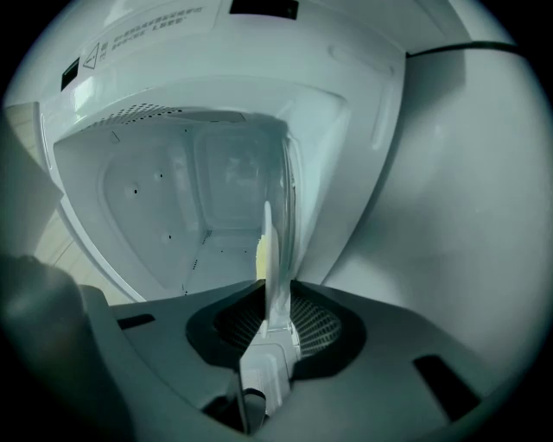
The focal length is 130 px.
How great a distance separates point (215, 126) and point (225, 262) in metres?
0.304

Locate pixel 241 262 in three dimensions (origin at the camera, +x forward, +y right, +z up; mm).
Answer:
(309, -87, -111)

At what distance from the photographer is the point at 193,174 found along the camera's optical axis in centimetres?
26.1

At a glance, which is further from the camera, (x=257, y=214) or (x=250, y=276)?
(x=257, y=214)

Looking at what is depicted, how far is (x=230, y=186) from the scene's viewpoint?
31.0cm

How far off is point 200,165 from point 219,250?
218 millimetres

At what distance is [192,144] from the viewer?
224mm

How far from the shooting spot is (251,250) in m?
0.342

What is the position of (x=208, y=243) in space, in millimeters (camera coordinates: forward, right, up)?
(335, -188, -71)

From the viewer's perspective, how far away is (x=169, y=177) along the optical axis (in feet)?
0.645

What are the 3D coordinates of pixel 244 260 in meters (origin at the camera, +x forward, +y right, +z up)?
(0.317, -0.083, -0.106)

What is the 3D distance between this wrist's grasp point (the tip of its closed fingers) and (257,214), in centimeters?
27.3

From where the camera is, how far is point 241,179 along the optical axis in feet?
1.004

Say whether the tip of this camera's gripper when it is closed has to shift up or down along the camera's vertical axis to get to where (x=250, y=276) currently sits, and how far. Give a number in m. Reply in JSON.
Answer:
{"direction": "down", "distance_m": 0.079}

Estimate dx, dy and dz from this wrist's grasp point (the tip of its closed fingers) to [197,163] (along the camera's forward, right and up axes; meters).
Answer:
(0.148, -0.170, 0.175)

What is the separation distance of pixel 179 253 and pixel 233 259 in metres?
0.130

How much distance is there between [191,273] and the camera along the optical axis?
0.813 feet

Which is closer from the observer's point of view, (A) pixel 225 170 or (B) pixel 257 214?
(A) pixel 225 170

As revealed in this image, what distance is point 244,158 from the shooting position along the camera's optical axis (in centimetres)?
27.8

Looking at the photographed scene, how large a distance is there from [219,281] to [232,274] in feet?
0.110

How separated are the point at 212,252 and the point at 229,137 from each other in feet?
0.912

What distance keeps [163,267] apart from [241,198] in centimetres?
23.2

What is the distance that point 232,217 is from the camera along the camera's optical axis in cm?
36.2
